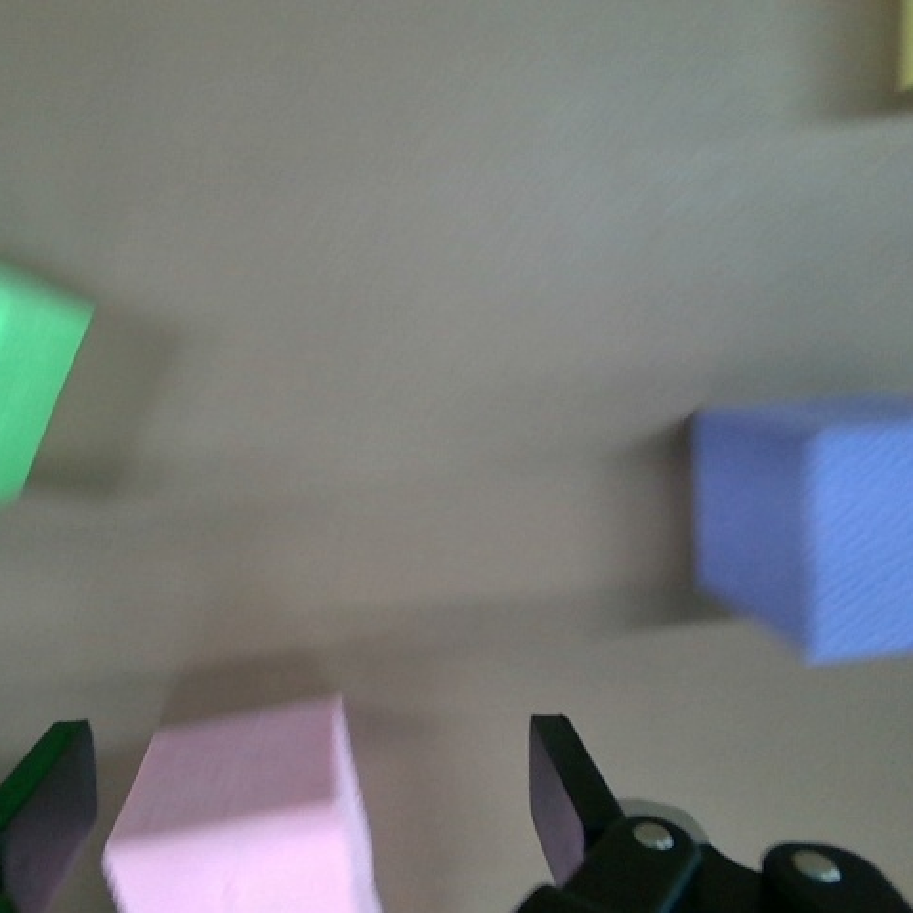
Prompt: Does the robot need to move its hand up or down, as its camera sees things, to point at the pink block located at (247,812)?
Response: down

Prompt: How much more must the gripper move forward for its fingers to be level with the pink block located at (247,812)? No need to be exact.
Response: approx. 24 millimetres

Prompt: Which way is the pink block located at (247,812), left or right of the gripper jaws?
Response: left

